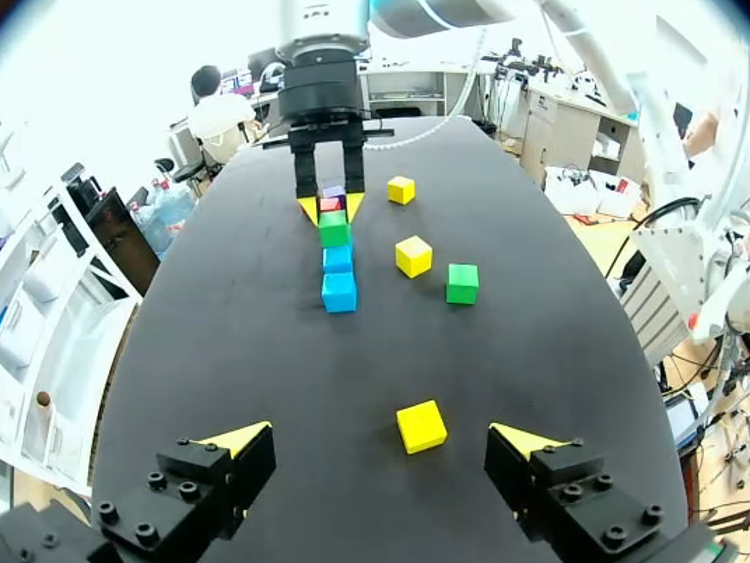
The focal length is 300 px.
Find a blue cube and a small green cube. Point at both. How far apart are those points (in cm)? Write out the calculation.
Blue cube: at (339, 286), depth ≈ 29.1 cm
Small green cube: at (463, 285), depth ≈ 28.0 cm
Difference across the image ≈ 12.3 cm
Depth difference = 29.1 - 28.0 = 1.1 cm
Distance = √(difference across the image² + depth difference²) = √(12.3² + 1.1²) = 12.3 cm
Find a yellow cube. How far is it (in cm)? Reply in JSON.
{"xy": [423, 429], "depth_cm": 20.4}
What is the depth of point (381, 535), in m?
0.180
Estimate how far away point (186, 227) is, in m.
0.466
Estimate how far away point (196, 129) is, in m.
1.431
